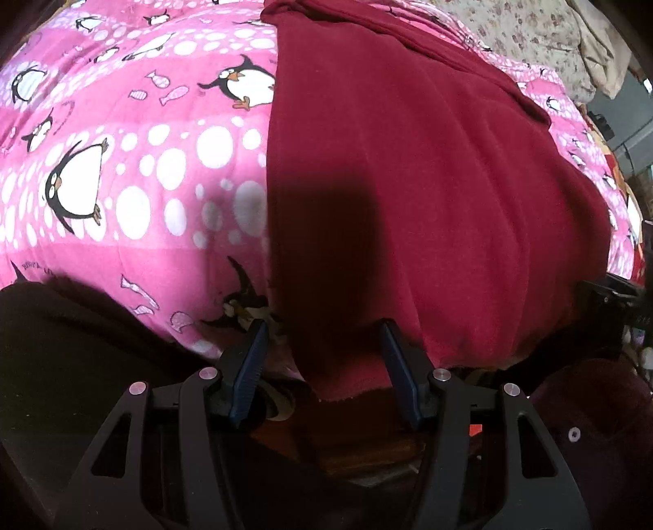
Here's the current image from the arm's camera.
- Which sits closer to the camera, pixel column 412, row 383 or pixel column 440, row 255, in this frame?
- Pixel column 412, row 383.
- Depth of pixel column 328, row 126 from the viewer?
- ~10.7 cm.
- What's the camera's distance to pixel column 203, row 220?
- ~10.3 cm.
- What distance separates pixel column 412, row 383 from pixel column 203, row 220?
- ~10.7 cm.
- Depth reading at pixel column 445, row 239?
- ~12.0 cm.
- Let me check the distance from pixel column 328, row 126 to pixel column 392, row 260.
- ~7.1 cm.
